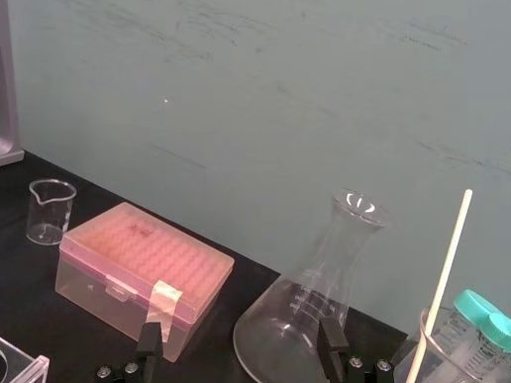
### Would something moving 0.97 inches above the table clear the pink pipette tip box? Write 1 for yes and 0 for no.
0

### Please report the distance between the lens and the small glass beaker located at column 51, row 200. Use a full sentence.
The camera sees the small glass beaker located at column 51, row 200 at a depth of 13 inches.

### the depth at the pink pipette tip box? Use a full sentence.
Judging by eye, the pink pipette tip box is 11 inches from the camera.

